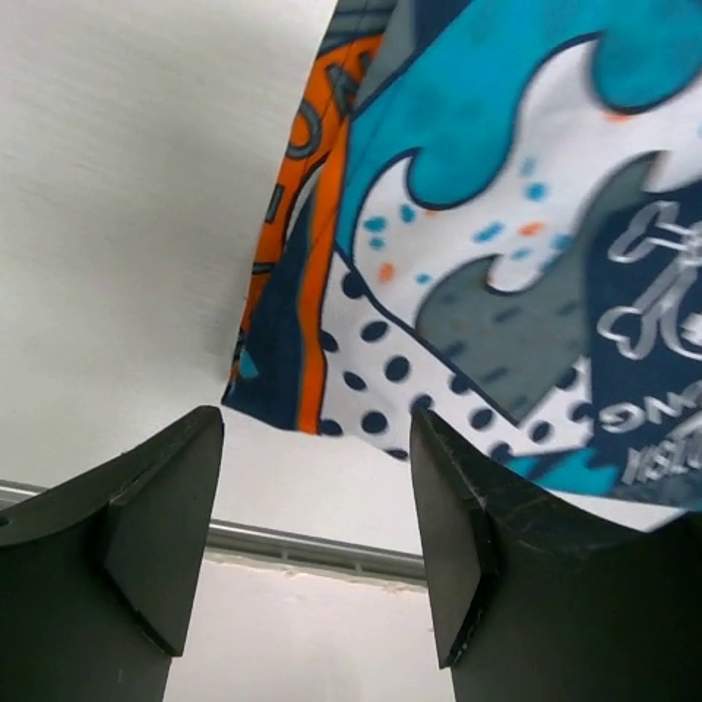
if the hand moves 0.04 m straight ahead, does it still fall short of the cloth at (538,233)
Yes.
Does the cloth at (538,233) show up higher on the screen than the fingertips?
Yes.
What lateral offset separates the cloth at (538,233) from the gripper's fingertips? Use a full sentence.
The arm's lateral step to align the jaws with the cloth at (538,233) is 0.077 m to the right.
